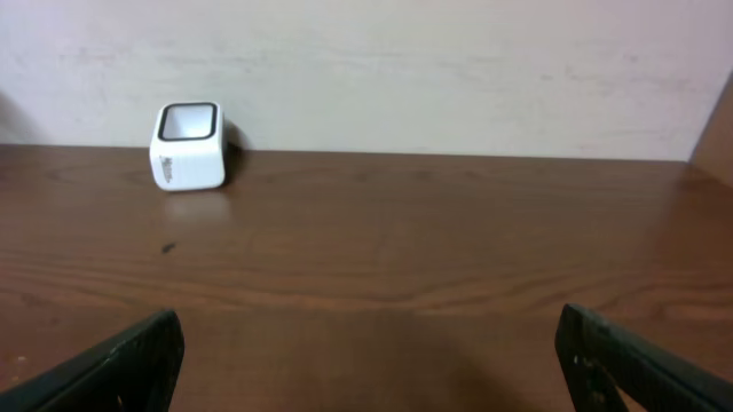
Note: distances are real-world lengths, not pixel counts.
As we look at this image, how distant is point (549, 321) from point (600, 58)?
1.402 ft

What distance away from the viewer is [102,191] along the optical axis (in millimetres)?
484

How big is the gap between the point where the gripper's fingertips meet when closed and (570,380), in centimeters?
5.1

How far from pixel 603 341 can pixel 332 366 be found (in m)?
0.23

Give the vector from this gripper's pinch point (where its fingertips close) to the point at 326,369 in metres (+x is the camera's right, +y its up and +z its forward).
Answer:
(-0.026, -0.085, 0.174)

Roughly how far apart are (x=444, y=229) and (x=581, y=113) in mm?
336

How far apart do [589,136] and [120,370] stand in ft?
2.23

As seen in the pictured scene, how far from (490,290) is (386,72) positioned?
1.164 ft

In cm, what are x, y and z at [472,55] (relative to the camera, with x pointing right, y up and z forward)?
(15.8, 21.6, 53.6)

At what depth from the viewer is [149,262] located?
1.199 feet

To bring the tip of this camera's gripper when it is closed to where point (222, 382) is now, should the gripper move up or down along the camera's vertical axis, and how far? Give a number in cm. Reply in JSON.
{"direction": "down", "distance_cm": 9.0}

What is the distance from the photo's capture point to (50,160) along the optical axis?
563 mm

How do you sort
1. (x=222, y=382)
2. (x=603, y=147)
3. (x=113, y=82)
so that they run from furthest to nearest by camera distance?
(x=603, y=147) > (x=113, y=82) > (x=222, y=382)

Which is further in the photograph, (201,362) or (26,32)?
(26,32)

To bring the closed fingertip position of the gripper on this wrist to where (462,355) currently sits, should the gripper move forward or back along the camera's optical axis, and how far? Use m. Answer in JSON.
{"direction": "forward", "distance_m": 0.185}

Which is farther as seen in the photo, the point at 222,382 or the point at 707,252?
the point at 707,252

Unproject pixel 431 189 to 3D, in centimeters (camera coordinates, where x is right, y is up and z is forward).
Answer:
(9.3, 2.0, 50.7)

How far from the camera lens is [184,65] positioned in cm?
54.8

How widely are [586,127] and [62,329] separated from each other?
0.70 metres

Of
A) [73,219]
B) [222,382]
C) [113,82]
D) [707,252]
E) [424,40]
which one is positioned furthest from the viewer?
[113,82]

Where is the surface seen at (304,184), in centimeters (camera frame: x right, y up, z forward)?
(-8.1, 2.7, 51.1)

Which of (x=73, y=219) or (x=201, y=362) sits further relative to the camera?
(x=73, y=219)

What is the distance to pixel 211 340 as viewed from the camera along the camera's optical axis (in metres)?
0.29

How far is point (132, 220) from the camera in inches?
16.85

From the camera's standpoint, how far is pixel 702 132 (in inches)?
23.08

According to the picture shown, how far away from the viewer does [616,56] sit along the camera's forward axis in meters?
0.53

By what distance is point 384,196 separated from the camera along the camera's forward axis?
1.604 feet
